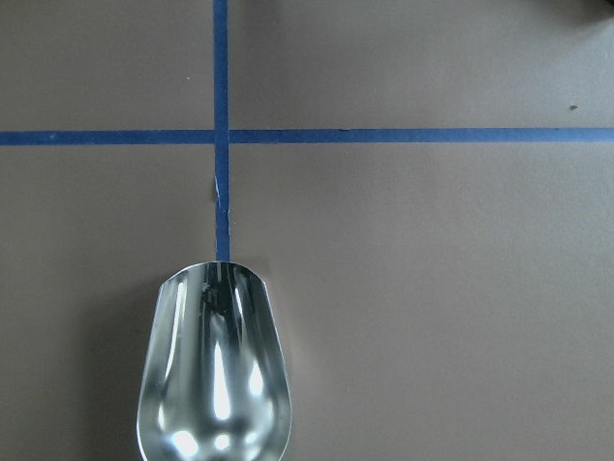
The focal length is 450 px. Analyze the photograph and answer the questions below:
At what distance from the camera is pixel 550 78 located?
330mm

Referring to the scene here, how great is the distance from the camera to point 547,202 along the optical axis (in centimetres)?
33.2

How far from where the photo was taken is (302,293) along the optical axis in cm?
32.5

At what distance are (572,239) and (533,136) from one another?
8.3 cm

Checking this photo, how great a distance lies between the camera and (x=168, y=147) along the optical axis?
31.9 cm

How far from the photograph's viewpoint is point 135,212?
0.319m

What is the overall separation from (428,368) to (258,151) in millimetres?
202

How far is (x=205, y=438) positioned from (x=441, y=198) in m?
0.234

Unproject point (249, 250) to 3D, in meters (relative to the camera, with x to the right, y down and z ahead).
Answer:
(-0.042, 0.014, 0.323)

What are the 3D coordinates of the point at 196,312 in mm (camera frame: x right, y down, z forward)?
(-76, 56, 306)

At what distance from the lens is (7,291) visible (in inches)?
12.43

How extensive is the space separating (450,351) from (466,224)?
0.094 metres

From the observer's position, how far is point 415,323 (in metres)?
0.329

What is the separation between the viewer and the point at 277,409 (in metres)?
0.301

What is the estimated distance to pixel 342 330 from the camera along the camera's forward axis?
12.85 inches

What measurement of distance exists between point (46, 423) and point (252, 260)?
18.7 cm

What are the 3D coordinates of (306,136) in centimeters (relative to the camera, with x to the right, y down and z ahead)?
(0.0, -6.8, 32.3)

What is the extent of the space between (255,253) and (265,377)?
86mm
